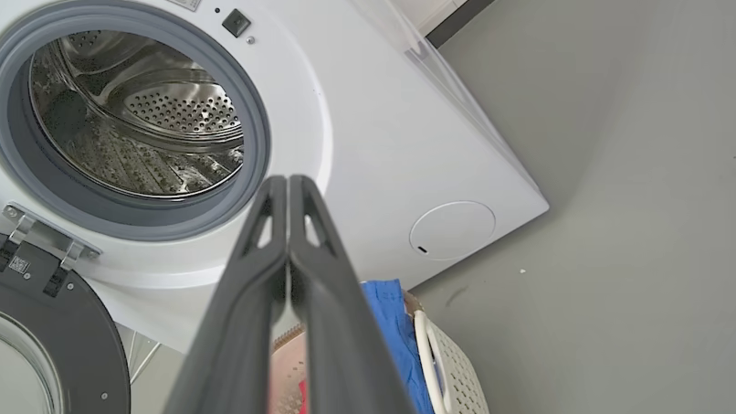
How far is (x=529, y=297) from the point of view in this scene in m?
0.636

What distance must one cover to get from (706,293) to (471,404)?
258 mm

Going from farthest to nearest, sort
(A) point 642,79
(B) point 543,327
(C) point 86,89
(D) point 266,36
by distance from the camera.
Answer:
(C) point 86,89 → (A) point 642,79 → (B) point 543,327 → (D) point 266,36

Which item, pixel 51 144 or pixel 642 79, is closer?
pixel 51 144

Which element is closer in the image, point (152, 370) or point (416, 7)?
point (416, 7)

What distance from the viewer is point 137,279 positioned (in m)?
0.644

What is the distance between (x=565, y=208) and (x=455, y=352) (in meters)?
0.253

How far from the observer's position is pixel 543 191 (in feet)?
2.310

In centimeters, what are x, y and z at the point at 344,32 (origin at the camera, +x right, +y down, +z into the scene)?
(-2.3, -16.9, 43.1)

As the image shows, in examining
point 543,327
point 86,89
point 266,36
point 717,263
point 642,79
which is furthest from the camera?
point 86,89

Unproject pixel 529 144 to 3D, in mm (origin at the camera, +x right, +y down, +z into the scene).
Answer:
(249, -100, 768)

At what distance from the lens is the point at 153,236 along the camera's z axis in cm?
60.9

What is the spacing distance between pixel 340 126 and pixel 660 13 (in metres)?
0.553

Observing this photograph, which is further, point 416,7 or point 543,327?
point 416,7

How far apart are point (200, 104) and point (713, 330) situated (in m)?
0.819

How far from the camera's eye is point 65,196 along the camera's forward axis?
21.77 inches

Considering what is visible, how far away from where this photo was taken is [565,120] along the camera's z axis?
745 mm

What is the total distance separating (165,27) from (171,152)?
507 millimetres

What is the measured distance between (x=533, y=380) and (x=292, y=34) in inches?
18.66

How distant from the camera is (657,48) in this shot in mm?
701

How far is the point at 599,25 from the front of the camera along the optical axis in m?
0.797

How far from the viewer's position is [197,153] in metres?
0.862

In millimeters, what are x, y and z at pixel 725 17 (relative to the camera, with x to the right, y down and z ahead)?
(470, -251, 654)
